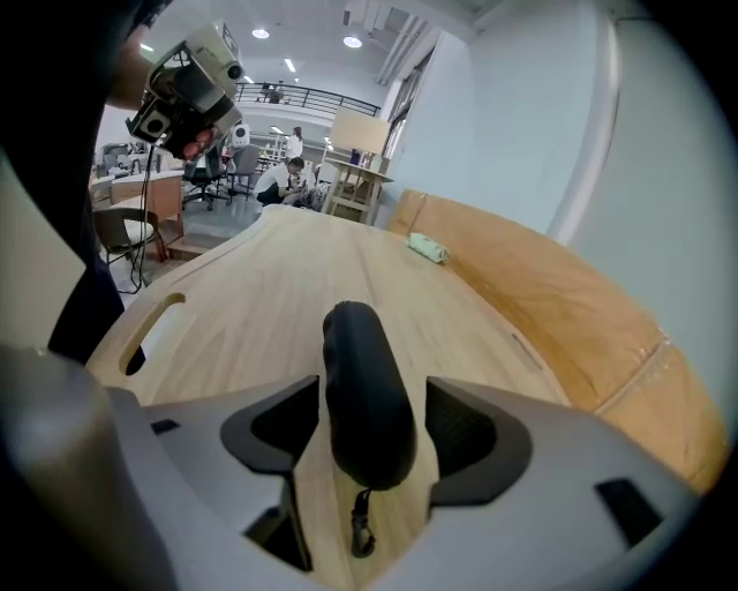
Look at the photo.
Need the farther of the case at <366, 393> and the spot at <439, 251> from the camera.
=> the spot at <439, 251>
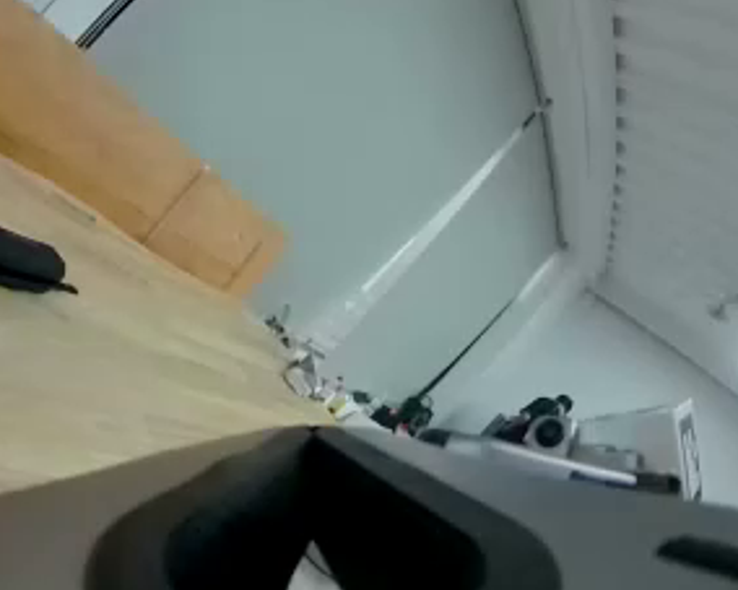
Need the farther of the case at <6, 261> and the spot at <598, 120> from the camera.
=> the spot at <598, 120>
